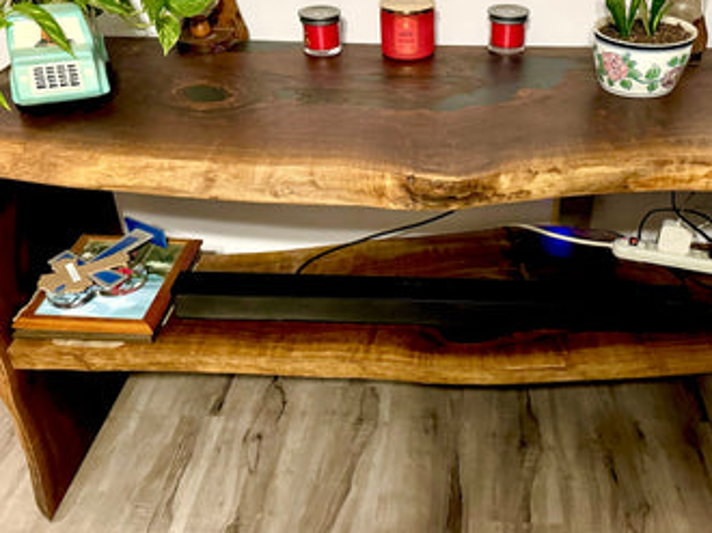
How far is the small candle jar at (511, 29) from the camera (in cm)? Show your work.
Opposite edges: (508, 3), (508, 54)
Real size across the view: about 8.6 cm
Size in pixels = 54 - 3 = 51 px
Focal length: about 780 px
Depth = focal length * real size / size in pixels = 780 * 8.6 / 51 = 131.5 cm
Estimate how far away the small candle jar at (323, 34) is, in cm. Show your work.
Opposite edges: (320, 4), (320, 56)
Real size across the view: about 8.7 cm
Size in pixels = 56 - 4 = 52 px
Depth = focal length * real size / size in pixels = 780 * 8.7 / 52 = 130.5 cm
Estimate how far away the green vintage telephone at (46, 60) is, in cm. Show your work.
Opposite edges: (8, 56), (108, 56)
Real size across the view: about 14.2 cm
Size in pixels = 108 - 8 = 100 px
Depth = focal length * real size / size in pixels = 780 * 14.2 / 100 = 110.8 cm
